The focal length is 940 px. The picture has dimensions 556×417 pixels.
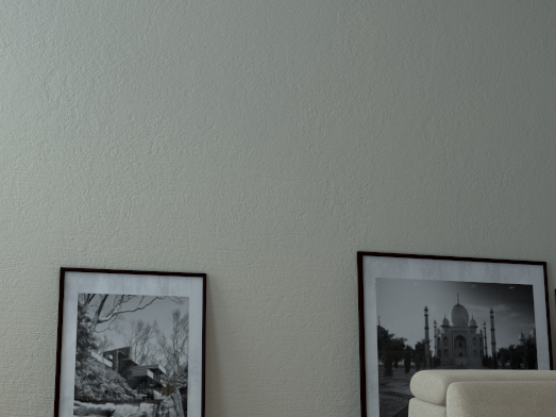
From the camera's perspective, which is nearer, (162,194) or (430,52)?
(162,194)

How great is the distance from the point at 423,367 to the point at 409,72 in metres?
1.57

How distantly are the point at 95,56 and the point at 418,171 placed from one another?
1803mm

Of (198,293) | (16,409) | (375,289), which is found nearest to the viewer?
(16,409)

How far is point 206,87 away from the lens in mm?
4648

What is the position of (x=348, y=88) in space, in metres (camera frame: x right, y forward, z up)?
(0.37, 4.92, 0.63)

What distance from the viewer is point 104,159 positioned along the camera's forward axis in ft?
14.6

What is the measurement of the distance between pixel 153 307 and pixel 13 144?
1.00 m

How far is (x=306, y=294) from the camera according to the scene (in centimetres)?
482

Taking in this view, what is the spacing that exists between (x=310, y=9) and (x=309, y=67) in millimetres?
304

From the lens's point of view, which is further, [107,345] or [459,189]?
[459,189]

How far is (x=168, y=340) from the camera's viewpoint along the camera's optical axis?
14.7 ft

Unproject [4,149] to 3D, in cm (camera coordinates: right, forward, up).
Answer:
(-124, 430, 27)

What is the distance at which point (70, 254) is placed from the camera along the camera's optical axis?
440cm

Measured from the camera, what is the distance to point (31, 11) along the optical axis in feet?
14.3

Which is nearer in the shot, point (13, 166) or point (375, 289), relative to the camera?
point (13, 166)

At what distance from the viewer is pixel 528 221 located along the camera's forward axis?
5309 mm

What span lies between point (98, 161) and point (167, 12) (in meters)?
0.80

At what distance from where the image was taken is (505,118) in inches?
207

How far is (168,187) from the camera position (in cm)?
457

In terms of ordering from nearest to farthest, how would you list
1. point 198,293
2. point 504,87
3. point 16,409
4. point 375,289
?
point 16,409, point 198,293, point 375,289, point 504,87

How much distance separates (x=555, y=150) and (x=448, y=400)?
2.46m

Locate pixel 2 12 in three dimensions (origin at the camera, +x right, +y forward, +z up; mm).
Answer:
(-1252, 4308, 893)
